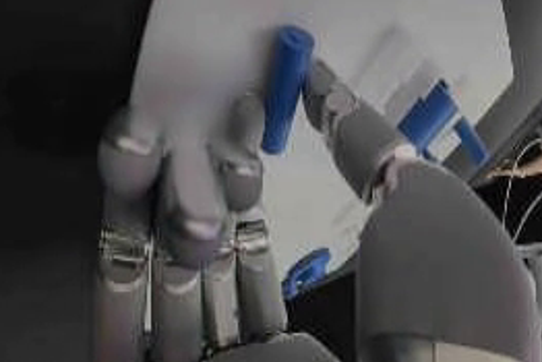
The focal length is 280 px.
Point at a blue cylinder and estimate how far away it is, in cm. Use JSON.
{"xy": [294, 48], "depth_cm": 10.4}
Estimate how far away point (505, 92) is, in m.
0.315
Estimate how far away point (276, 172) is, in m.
0.174
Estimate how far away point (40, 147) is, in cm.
8.9
